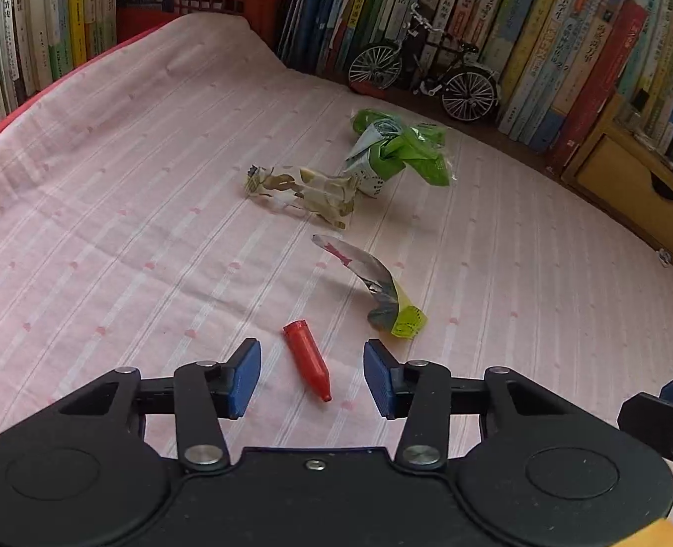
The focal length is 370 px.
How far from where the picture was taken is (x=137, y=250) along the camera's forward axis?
20.1 centimetres

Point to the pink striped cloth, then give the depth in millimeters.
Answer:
(94, 242), 196 millimeters

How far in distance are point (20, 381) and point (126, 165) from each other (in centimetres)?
17.0

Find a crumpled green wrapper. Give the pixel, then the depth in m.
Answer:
(397, 148), 0.228 m

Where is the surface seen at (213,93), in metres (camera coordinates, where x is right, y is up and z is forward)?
(-0.114, 0.169, 0.306)

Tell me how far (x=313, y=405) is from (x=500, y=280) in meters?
0.162

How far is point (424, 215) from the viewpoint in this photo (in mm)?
272

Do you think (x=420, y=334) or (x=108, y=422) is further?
(x=420, y=334)

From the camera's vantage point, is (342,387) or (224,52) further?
(224,52)

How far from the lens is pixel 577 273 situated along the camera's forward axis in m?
0.282

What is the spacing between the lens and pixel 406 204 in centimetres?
27.4

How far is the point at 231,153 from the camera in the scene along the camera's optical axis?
264 mm

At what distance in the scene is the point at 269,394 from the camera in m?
0.176

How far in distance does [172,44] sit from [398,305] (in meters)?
0.313

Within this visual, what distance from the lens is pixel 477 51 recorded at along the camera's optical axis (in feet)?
1.084

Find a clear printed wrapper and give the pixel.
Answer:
[302, 190]

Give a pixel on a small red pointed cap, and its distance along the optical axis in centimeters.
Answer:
(307,362), 18.2 centimeters

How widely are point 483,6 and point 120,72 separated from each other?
363mm

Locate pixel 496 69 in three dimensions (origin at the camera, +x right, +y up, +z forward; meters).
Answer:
(0.187, 0.230, 0.352)

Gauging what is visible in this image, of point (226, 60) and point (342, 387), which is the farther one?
point (226, 60)

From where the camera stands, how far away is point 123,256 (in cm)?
19.6
